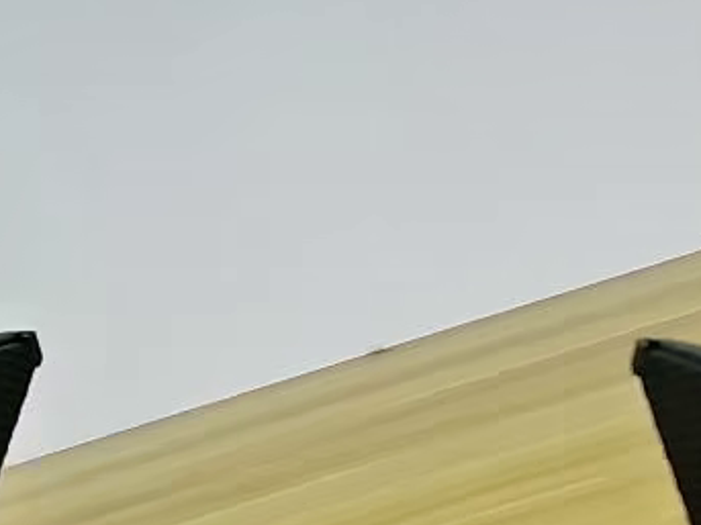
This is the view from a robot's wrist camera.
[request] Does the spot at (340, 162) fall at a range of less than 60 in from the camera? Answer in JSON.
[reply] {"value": true}
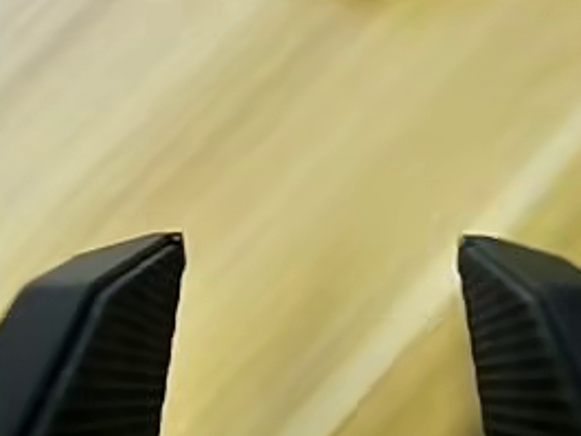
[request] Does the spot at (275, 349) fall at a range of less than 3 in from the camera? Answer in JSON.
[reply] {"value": false}
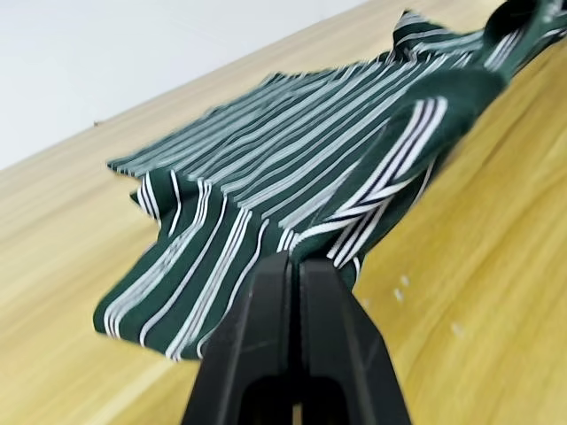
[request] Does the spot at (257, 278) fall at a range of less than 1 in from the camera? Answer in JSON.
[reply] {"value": false}
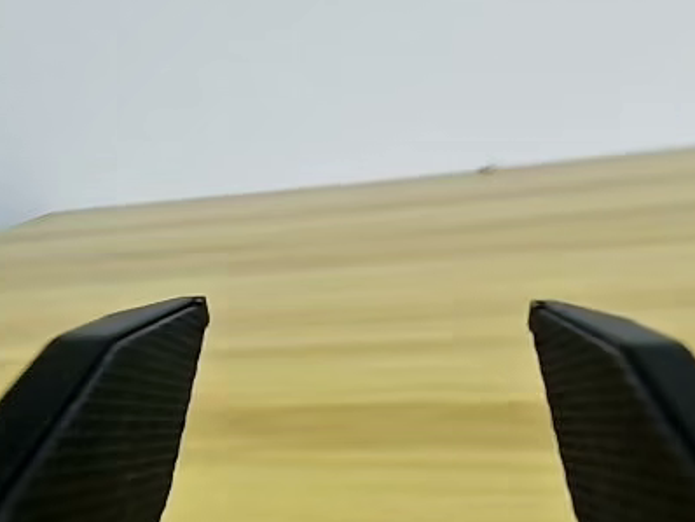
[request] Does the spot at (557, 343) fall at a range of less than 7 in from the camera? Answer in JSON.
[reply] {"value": true}
